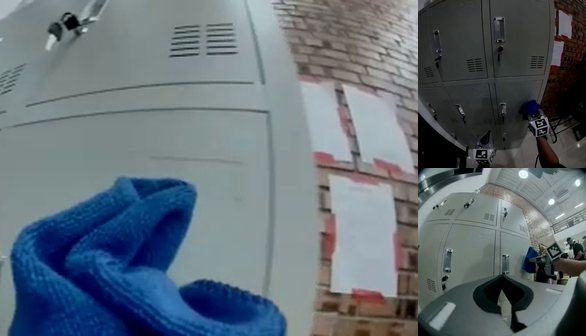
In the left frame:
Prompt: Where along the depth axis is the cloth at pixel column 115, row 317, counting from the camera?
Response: 48 mm

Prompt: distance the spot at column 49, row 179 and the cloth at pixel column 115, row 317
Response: 163 mm

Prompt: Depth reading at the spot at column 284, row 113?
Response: 188 mm

